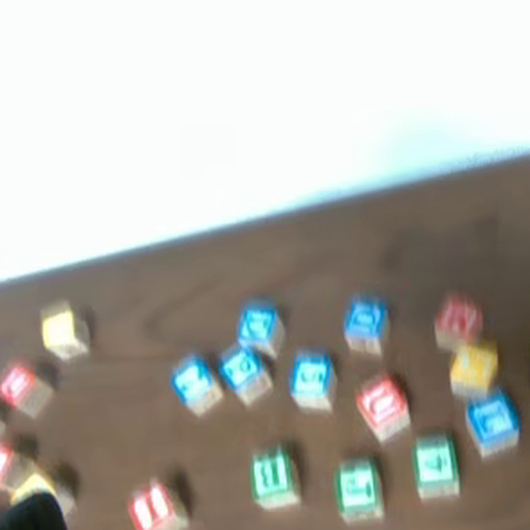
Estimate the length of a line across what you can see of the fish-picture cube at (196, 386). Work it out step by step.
Actual size ≈ 4.6 cm
Edge pixels: (181, 361), (208, 407)
Size in pixels = √((208 - 181)² + (407 - 361)²) = 53 px
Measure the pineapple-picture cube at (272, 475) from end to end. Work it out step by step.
Actual size ≈ 4.2 cm
Edge pixels: (269, 452), (278, 507)
Size in pixels = √((278 - 269)² + (507 - 452)²) = 56 px
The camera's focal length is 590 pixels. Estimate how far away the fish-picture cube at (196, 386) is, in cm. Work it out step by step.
Depth = focal length × actual size / size in pixels = 590 × 4.6 / 53 = 51.2 cm
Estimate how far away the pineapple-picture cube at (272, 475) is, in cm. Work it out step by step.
Depth = focal length × actual size / size in pixels = 590 × 4.2 / 56 = 44.2 cm
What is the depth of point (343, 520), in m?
0.442
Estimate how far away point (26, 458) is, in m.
0.507
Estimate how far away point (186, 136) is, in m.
0.522
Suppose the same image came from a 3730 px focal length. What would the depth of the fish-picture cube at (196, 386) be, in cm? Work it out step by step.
Depth = focal length × actual size / size in pixels = 3730 × 4.6 / 53 = 323.7 cm
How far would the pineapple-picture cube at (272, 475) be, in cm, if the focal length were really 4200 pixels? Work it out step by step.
Depth = focal length × actual size / size in pixels = 4200 × 4.2 / 56 = 315.0 cm
